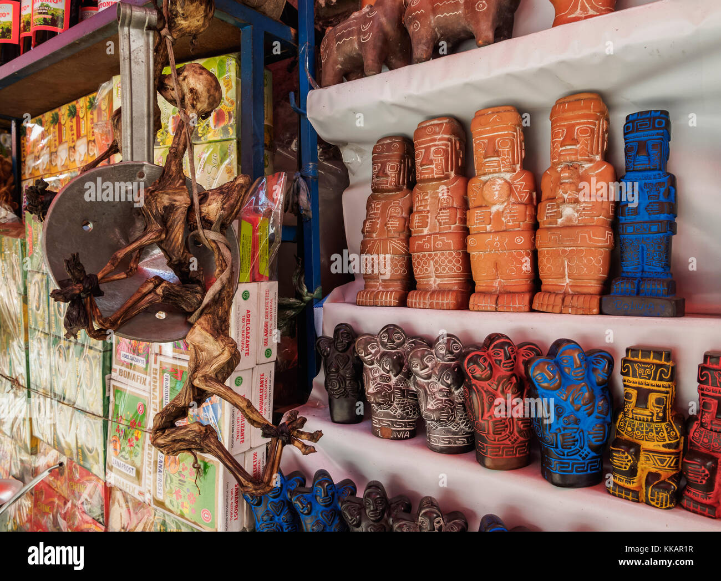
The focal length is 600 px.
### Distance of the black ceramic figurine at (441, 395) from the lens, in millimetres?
Roughly 604 millimetres.

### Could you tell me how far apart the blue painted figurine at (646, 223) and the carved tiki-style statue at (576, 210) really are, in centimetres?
roughly 6 centimetres

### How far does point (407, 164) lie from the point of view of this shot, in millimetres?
It's roughly 741 millimetres from the lens.

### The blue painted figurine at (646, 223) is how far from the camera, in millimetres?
I'd say 569 millimetres.

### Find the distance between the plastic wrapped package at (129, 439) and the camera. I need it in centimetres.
That's 68 centimetres.

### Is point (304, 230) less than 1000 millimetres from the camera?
yes

